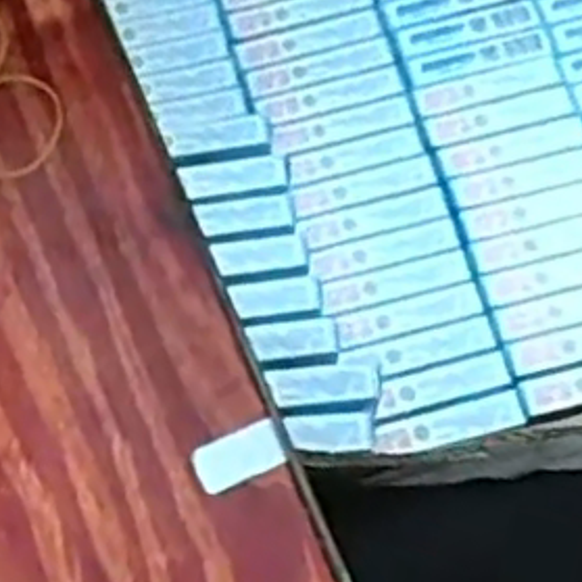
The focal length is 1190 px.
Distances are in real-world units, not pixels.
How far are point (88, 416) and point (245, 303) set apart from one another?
206 mm

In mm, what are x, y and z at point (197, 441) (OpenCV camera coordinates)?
(-33, 53, 420)

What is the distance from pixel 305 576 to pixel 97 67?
21.5 cm

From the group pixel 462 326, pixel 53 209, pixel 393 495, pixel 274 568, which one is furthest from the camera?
pixel 462 326

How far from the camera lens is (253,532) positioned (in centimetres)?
40.9

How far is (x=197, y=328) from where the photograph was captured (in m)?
0.433

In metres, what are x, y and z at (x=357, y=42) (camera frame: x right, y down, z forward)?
(0.040, -0.152, 0.751)

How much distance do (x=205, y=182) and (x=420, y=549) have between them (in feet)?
0.728

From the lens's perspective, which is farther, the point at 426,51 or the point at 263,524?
the point at 426,51

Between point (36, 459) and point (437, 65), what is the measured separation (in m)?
0.425

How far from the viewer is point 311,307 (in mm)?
620

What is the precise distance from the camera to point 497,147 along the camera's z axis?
2.397 ft

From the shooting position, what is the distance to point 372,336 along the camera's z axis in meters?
0.683

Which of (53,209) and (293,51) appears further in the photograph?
(293,51)

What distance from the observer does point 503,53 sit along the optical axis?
753 mm

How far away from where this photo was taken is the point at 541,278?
699mm

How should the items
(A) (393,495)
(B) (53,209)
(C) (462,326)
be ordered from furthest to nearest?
1. (C) (462,326)
2. (A) (393,495)
3. (B) (53,209)

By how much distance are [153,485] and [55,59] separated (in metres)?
0.177

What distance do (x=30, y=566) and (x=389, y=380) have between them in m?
0.309

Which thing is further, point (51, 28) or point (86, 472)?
point (51, 28)

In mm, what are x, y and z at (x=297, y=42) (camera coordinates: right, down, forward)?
(3, -152, 750)

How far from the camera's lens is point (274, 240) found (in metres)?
0.631

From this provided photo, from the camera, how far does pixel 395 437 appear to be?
2.158 feet
